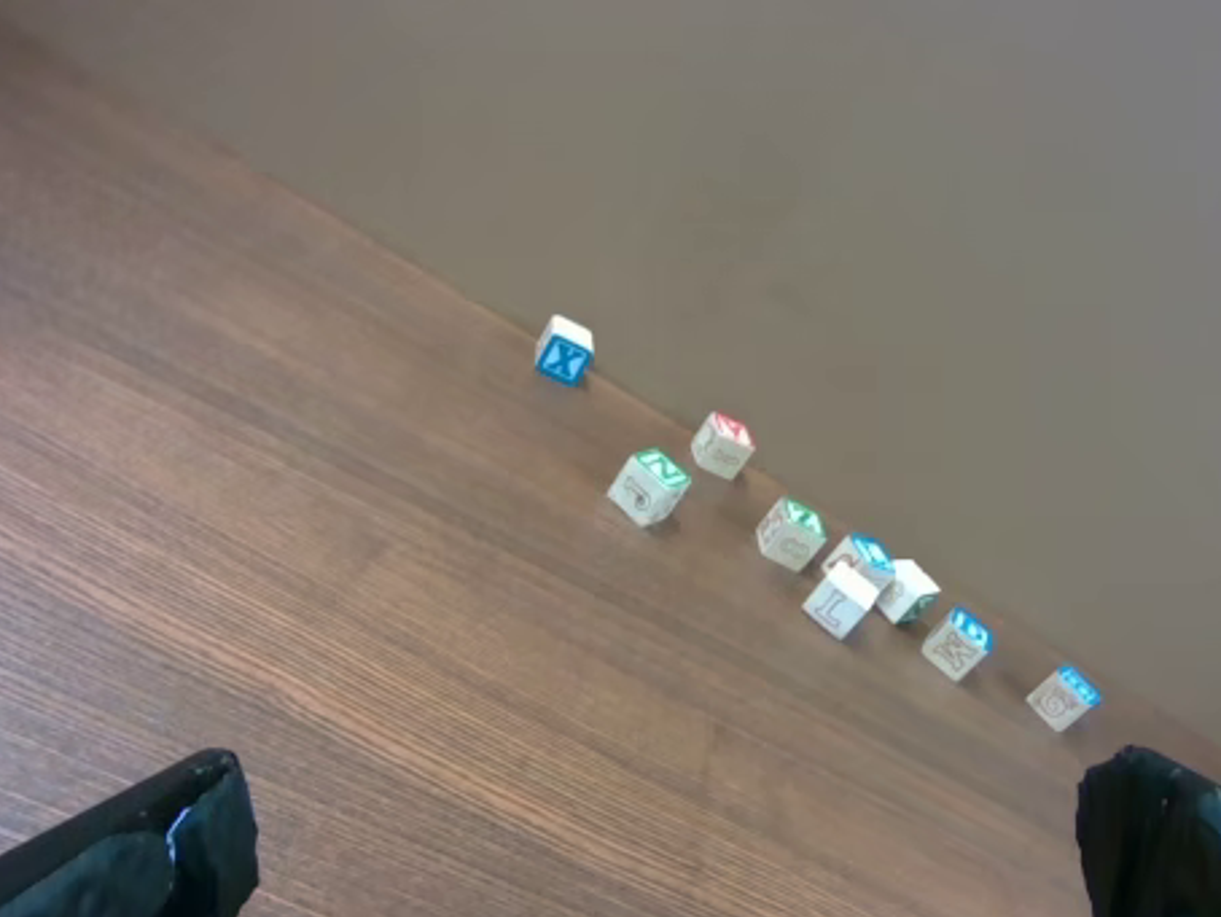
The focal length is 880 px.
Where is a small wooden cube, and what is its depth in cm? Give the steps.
Pixel: (654, 482)
Edges: (625, 463), (673, 510)
Size in the image = √((673 - 625)² + (510 - 463)²) = 67 px
Actual size ≈ 3.8 cm
Depth = focal length · actual size / size in the image = 880 · 3.8 / 67 = 49.9 cm
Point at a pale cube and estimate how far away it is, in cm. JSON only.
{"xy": [1066, 695], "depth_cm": 57.5}
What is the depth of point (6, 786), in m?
0.215
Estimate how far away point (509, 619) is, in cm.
36.8
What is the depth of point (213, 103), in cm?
56.2
